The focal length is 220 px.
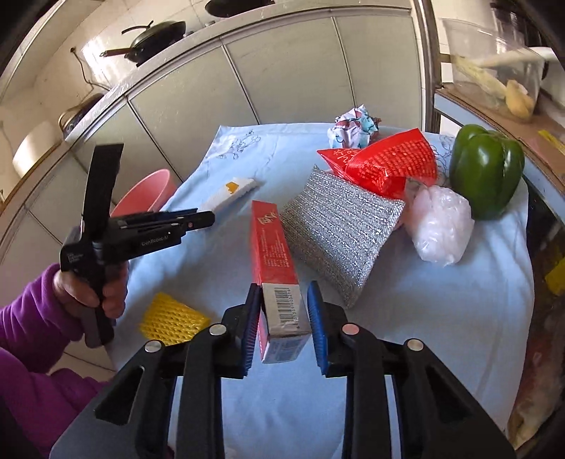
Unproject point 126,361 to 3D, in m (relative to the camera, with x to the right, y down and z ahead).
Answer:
(-0.187, 0.153, 0.174)

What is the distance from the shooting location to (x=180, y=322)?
0.567ft

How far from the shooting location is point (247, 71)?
578 millimetres

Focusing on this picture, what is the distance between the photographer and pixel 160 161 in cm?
74.3

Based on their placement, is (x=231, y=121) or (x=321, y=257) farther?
(x=231, y=121)

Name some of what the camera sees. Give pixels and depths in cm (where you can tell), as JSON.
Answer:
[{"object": "green pepper", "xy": [486, 169]}, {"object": "long red box", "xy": [273, 254], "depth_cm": 15.0}, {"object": "clear plastic bag", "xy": [440, 224]}, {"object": "yellow foam net", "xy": [173, 319]}, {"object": "red net bag", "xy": [381, 161]}, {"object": "crumpled printed wrapper", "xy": [353, 128], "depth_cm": 22.7}]

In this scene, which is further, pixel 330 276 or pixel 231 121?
pixel 231 121

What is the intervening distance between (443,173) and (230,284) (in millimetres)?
267

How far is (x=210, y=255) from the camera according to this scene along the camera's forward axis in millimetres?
236

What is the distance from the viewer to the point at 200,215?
231 mm

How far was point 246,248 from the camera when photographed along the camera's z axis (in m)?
0.227

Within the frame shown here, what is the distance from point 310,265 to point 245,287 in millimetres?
65

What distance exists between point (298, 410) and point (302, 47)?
2.849ft

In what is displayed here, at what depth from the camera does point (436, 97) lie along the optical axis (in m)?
0.284

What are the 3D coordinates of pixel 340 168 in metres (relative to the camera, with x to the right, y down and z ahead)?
(0.049, -0.054, 0.173)

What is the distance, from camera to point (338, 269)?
162mm

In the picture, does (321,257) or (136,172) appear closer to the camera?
(321,257)

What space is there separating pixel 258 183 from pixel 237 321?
0.744ft
